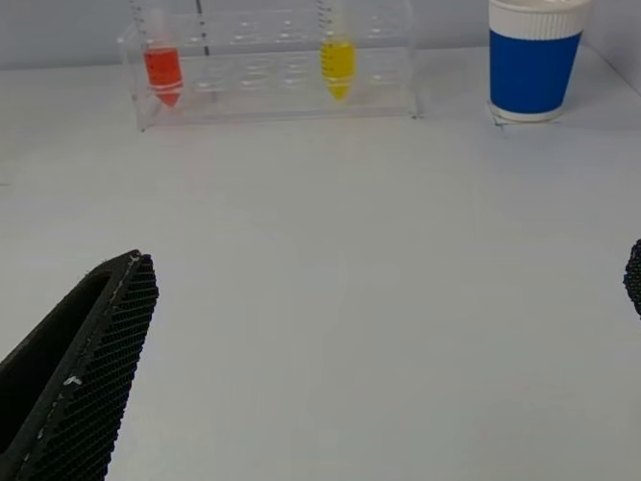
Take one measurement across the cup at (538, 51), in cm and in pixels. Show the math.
Real size ≈ 6.2 cm
Opposite edges: (490, 51), (576, 51)
Size in the image = 576 - 490 = 86 px
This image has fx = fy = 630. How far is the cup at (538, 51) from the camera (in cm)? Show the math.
Distance from the camera = focal length × real size / size in the image = 630 × 6.2 / 86 = 45.4 cm
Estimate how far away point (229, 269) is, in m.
0.365
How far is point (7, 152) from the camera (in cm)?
50.7
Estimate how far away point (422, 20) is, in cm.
65.7
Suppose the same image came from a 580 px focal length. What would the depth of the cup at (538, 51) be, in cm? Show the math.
Distance from the camera = focal length × real size / size in the image = 580 × 6.2 / 86 = 41.8 cm
